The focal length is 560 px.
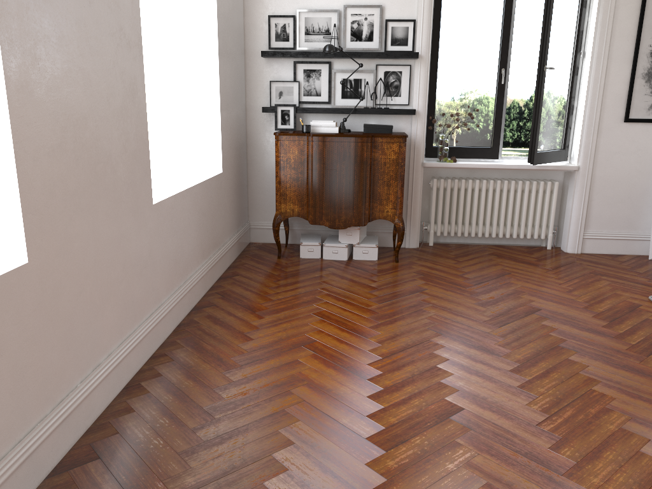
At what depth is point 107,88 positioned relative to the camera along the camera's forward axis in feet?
8.99

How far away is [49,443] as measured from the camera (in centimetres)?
231

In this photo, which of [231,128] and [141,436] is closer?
[141,436]

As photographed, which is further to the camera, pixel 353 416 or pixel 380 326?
pixel 380 326

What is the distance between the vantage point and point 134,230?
3.11 meters

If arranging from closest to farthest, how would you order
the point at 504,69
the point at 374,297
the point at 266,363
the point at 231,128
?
the point at 266,363 < the point at 374,297 < the point at 231,128 < the point at 504,69

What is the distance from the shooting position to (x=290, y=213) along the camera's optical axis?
5.37 m

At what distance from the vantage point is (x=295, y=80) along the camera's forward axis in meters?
5.63

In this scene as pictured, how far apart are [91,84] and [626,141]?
16.6 feet

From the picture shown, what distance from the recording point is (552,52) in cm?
528

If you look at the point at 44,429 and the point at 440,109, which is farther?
the point at 440,109

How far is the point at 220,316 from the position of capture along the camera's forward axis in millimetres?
4011

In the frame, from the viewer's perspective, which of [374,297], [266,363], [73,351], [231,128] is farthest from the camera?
[231,128]

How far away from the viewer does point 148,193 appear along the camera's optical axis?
3284 millimetres

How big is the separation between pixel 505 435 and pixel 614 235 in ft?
13.1

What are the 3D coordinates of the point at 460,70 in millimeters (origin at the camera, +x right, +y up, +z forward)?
(1375, 1912, 5789)

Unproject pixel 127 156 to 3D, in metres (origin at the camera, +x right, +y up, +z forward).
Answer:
(-1.05, 0.53, 2.99)

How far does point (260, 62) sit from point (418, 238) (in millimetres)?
2421

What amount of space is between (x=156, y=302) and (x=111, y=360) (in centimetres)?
68

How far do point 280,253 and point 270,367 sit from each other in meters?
2.36

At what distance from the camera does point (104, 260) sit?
2.77 m

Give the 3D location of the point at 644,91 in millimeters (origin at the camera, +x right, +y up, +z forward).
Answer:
(3062, 1593, 5435)

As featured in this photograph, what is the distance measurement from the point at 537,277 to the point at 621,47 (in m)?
2.37
